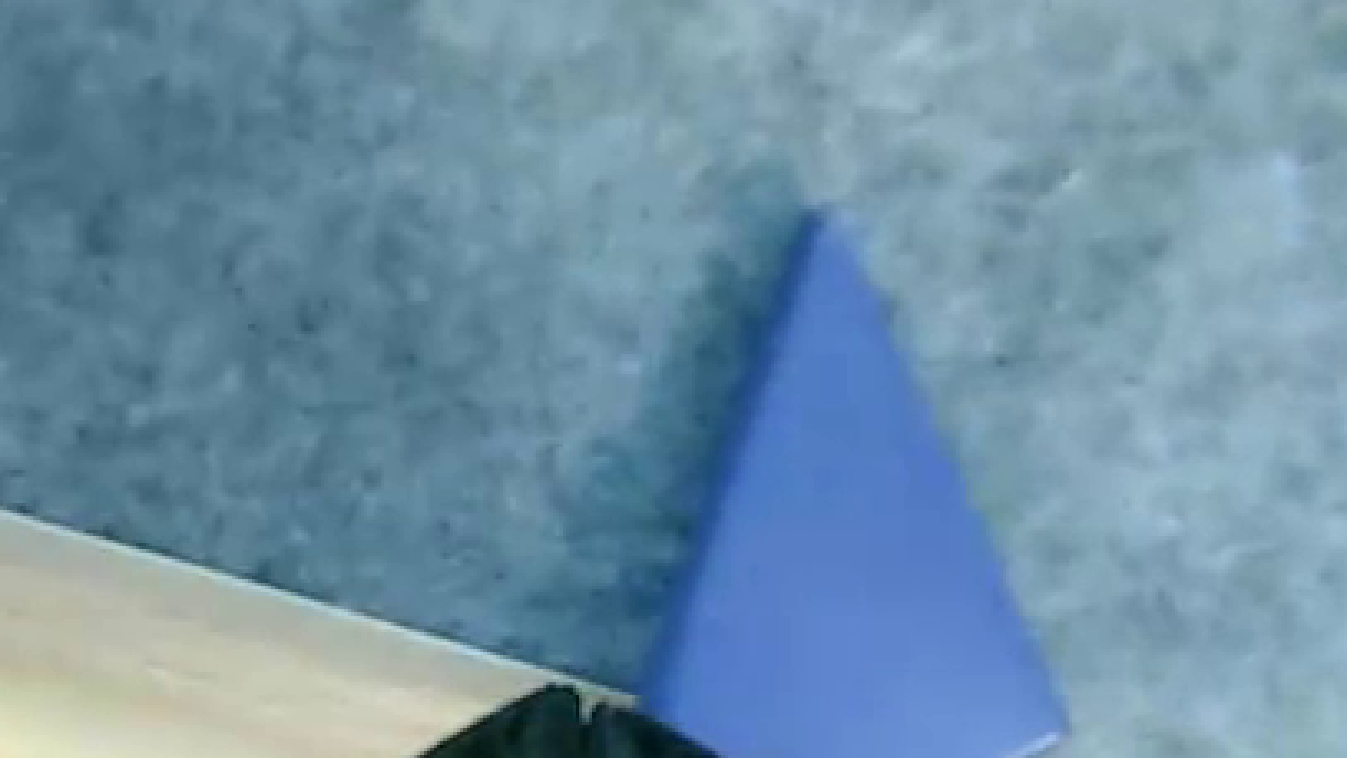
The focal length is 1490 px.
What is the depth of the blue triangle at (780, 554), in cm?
12.7
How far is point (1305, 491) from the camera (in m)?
0.128
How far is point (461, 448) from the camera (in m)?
0.131
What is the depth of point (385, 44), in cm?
11.9
